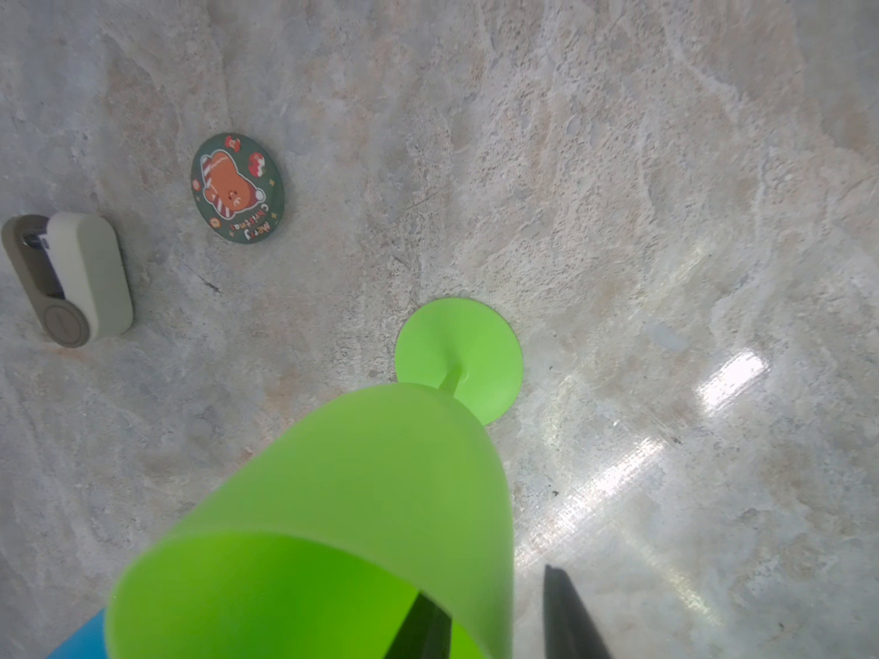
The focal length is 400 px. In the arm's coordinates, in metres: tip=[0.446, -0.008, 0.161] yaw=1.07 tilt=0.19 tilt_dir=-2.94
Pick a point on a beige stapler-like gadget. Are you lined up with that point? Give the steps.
Beige stapler-like gadget: pixel (60, 249)
Where the gripper would land: (491, 591)
Offset right in the image: about -0.238 m
Offset up in the image: about 0.064 m
Image right, in the arm's axes = (cos(yaw), sin(yaw)) = (cos(1.07), sin(1.07)) = (0.480, 0.877)
Image up, in the arm's axes = (-sin(yaw), cos(yaw)) = (-0.877, 0.480)
Move = offset right * image right + offset up * image up = -0.238 * (0.480, 0.877) + 0.064 * (-0.877, 0.480) = (-0.170, -0.178) m
Target = tip + move = (0.446, -0.008) + (-0.170, -0.178) = (0.276, -0.186) m
Distance to move = sqrt((-0.170)^2 + (-0.178)^2) = 0.246 m
Lined up (within 0.02 m)? 0.246 >= 0.02, so no
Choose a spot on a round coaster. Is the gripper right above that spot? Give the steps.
Round coaster: pixel (236, 181)
Where the gripper would land: (491, 591)
Offset right in the image: about -0.146 m
Offset up in the image: about 0.093 m
Image right, in the arm's axes = (cos(yaw), sin(yaw)) = (cos(1.07), sin(1.07)) = (0.480, 0.877)
Image up, in the arm's axes = (-sin(yaw), cos(yaw)) = (-0.877, 0.480)
Move = offset right * image right + offset up * image up = -0.146 * (0.480, 0.877) + 0.093 * (-0.877, 0.480) = (-0.152, -0.083) m
Target = tip + move = (0.446, -0.008) + (-0.152, -0.083) = (0.294, -0.091) m
Distance to move = sqrt((-0.152)^2 + (-0.083)^2) = 0.173 m
Lined up (within 0.02 m)? 0.173 >= 0.02, so no
